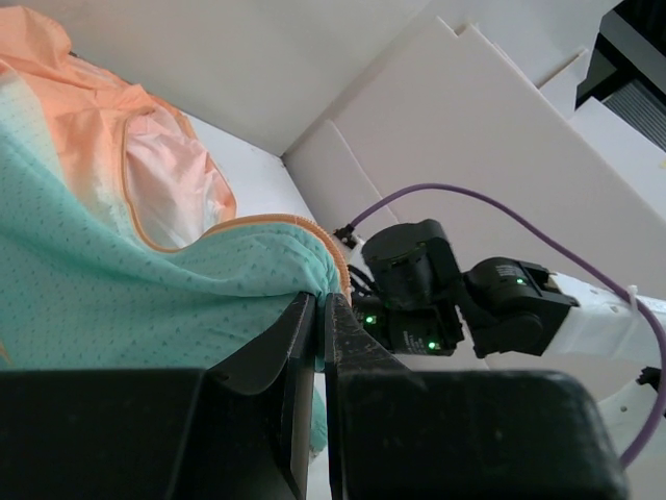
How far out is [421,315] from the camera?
0.348 m

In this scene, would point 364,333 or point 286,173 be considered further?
point 286,173

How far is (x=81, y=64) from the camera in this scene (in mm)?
527

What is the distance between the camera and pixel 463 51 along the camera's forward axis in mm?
849

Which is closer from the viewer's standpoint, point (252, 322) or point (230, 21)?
point (252, 322)

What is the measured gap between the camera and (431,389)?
33 millimetres

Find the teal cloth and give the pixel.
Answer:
[125, 281]

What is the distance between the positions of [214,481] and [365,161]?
3.035 ft

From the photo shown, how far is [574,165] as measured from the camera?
2.429ft

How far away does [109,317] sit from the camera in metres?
0.176

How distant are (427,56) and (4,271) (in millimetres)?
900

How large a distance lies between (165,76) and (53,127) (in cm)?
33.9

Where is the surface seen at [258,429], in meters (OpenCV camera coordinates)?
(-0.010, 0.022, 0.051)

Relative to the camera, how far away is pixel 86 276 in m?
0.185

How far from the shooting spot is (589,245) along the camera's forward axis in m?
0.718

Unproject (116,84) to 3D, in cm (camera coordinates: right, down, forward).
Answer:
(-31.6, -24.5, 57.9)

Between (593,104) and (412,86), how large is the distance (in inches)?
58.23

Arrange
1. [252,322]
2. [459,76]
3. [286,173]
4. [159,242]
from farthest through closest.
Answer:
[286,173]
[459,76]
[159,242]
[252,322]
